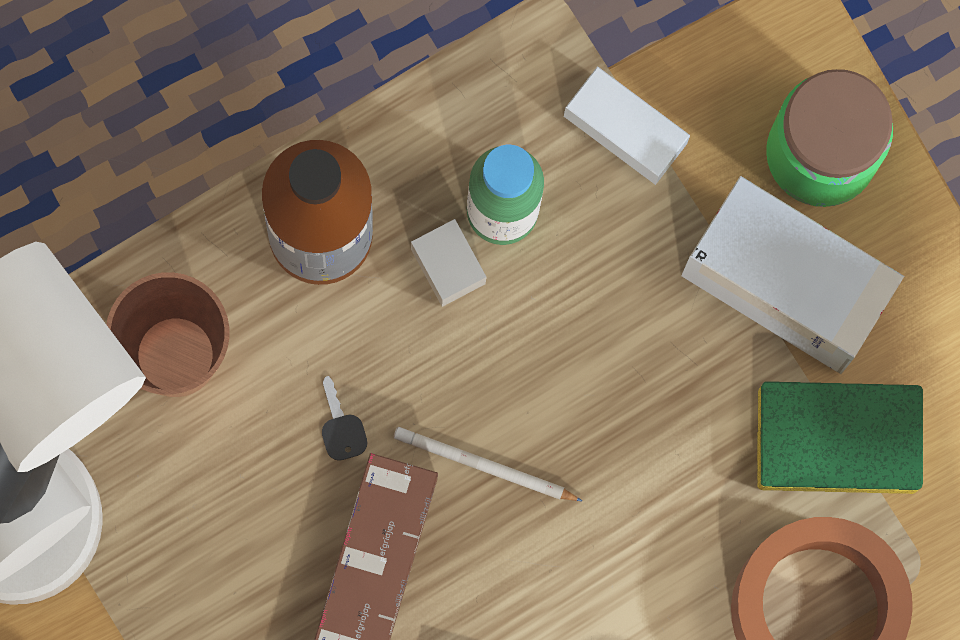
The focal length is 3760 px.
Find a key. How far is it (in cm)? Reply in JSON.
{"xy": [342, 429], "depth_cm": 232.6}
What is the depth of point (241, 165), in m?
3.163
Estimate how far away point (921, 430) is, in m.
2.312
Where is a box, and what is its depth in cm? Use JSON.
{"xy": [791, 275], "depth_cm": 228.1}
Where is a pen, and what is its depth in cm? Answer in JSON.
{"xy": [483, 464], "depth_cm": 232.0}
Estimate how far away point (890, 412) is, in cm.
231.3
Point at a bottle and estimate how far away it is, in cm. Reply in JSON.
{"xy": [318, 211], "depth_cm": 219.2}
